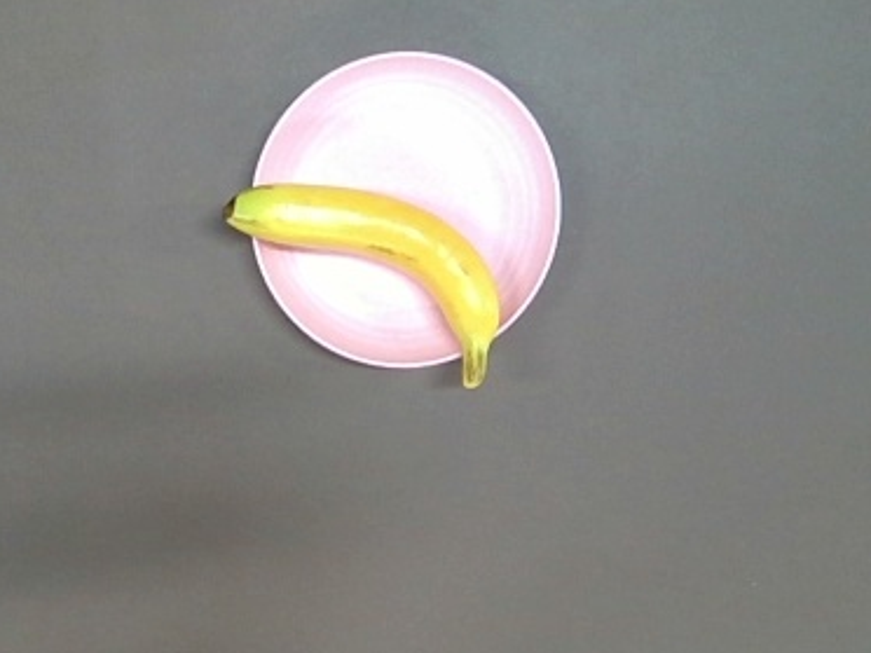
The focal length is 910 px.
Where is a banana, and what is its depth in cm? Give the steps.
Location: (324, 218)
Opposite edges: (282, 186), (495, 331)
Size in the image = √((495 - 282)² + (331 - 186)²) = 258 px
Physical size ≈ 16.0 cm
Depth = focal length · physical size / size in the image = 910 · 16.0 / 258 = 56.4 cm
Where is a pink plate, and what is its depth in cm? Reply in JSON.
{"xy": [422, 127], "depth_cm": 58.5}
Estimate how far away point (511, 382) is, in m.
0.625
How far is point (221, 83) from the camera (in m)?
0.585
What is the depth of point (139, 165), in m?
0.596
